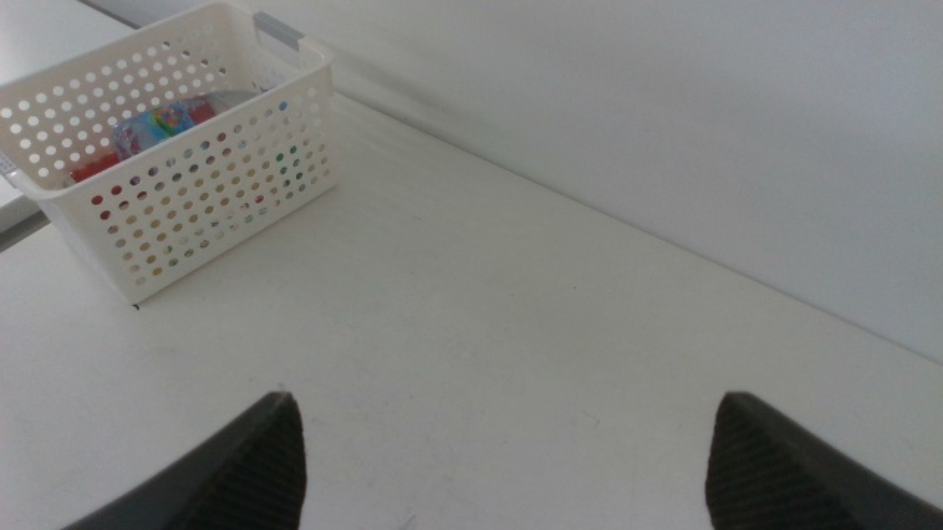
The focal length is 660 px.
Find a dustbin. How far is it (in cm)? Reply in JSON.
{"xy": [223, 193], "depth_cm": 58.0}
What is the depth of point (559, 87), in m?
0.612
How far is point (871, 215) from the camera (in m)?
0.510
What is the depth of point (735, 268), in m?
0.620
